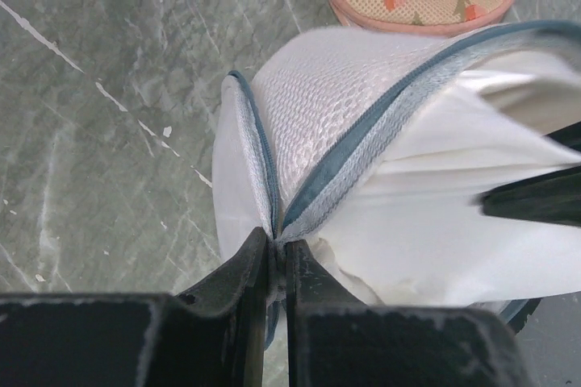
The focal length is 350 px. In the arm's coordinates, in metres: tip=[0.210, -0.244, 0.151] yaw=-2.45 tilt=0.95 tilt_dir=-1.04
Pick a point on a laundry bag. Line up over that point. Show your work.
Laundry bag: at (382, 124)
Spot straight below the gripper: (251, 223)
Error right in the image ≈ 0.025 m
Error up in the image ≈ 0.040 m
Image right, in the arm's axes = (cos(yaw), sin(yaw)) = (cos(-2.45), sin(-2.45)) = (-0.770, -0.638)
Image up, in the arm's axes = (-sin(yaw), cos(yaw)) = (0.638, -0.770)
Move = error right × image right + error up × image up = 0.025 × (-0.770, -0.638) + 0.040 × (0.638, -0.770) = (0.006, -0.047) m
New position = tip + move = (0.210, -0.244) + (0.006, -0.047) = (0.216, -0.291) m
Length of the move = √(0.006² + (-0.047)²) = 0.047 m
Lined up before the move (within 0.02 m)? 0.047 ≥ 0.02, so no
